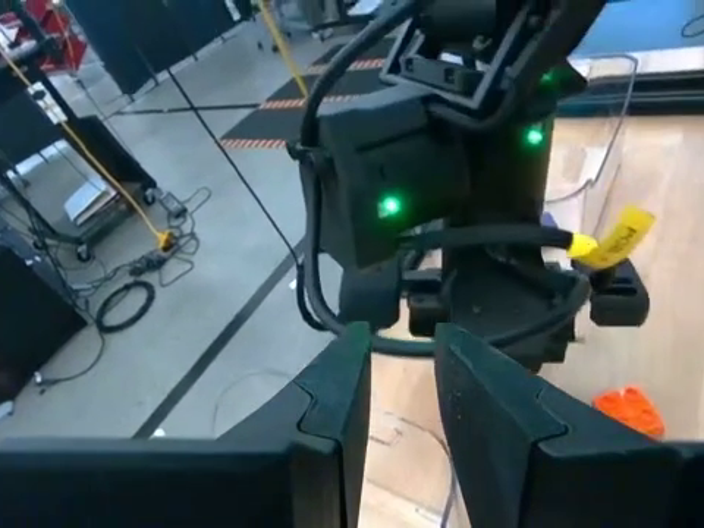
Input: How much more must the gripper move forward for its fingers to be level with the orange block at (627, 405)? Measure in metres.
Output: 0.165 m
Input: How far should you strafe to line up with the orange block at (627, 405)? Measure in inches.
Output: 6.5 in to the right
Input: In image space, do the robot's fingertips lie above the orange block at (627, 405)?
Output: yes
